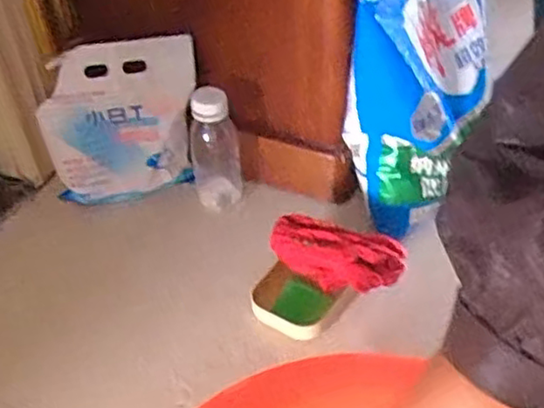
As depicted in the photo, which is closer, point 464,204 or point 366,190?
point 464,204

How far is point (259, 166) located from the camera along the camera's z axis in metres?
0.794

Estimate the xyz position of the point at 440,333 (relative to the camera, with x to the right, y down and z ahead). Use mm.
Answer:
(169, 130, 664)

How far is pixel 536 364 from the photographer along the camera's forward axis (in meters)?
0.357

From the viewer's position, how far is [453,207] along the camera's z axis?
1.241 ft

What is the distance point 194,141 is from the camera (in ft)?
2.550

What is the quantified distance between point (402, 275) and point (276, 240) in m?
0.135

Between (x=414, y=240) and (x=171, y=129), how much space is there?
0.325 m

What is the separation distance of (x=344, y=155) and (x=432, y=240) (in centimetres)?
16.7

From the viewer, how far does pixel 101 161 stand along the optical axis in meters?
0.822

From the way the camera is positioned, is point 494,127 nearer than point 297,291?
Yes

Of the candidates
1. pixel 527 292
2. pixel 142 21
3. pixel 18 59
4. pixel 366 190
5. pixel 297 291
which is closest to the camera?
pixel 527 292

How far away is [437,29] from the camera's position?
72.0cm

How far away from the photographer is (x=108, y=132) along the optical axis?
0.807 m

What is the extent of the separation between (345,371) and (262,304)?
189 millimetres

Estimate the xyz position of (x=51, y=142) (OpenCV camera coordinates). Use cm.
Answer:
(-27.0, -7.5, 79.7)

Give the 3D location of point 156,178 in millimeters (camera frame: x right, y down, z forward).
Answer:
(-150, -33, 849)

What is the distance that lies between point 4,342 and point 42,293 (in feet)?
0.252

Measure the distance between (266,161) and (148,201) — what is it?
0.173 metres

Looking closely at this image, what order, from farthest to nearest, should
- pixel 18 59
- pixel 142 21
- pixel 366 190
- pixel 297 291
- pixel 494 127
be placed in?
pixel 18 59, pixel 142 21, pixel 366 190, pixel 297 291, pixel 494 127

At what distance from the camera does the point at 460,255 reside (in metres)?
0.380

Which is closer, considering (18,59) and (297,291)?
(297,291)

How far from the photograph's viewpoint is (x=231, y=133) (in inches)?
30.45
